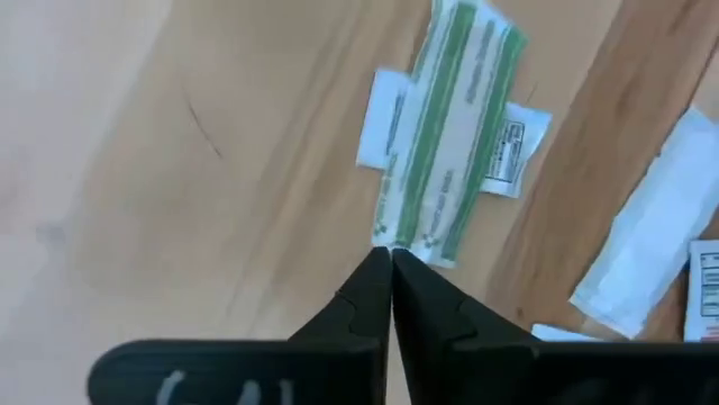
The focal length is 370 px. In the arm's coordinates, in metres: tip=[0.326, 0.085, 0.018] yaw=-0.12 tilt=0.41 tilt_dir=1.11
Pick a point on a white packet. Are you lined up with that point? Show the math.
White packet: at (700, 321)
Going straight down, the gripper lands at: (386, 263)
Gap right in the image ≈ 0.125 m
Gap up in the image ≈ -0.024 m
Image right, in the arm's axes = (cos(yaw), sin(yaw)) = (cos(-0.12), sin(-0.12)) = (0.993, -0.120)
Image up, in the arm's axes = (-sin(yaw), cos(yaw)) = (0.120, 0.993)
Move = gap right × image right + gap up × image up = 0.125 × (0.993, -0.120) + (-0.024) × (0.120, 0.993) = (0.121, -0.039) m
New position = tip + move = (0.326, 0.085) + (0.121, -0.039) = (0.447, 0.046) m
Length of the move = √(0.121² + (-0.039)²) = 0.127 m
Lined up (within 0.02 m)? 0.127 ≥ 0.02, so no
